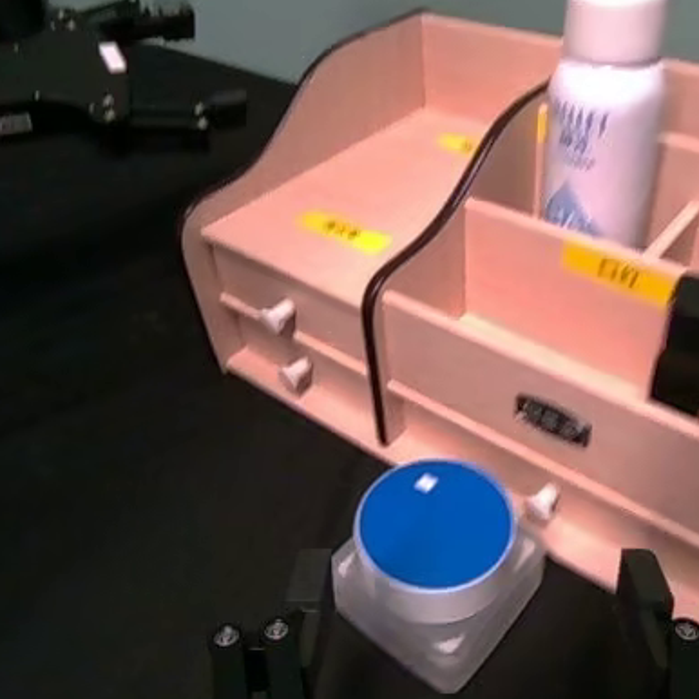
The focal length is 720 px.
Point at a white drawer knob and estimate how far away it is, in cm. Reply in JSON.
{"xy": [296, 373], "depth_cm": 34.2}
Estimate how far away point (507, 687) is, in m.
0.251
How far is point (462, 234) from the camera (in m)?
0.308
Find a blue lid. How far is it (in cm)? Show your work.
Location: (433, 522)
Edge pixels: (355, 525), (513, 525)
Span in the image = 513 - 355 = 158 px
Real span ≈ 5.2 cm
Depth = focal length * real span / span in the image = 720 * 5.2 / 158 = 23.7 cm
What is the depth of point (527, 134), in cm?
32.4
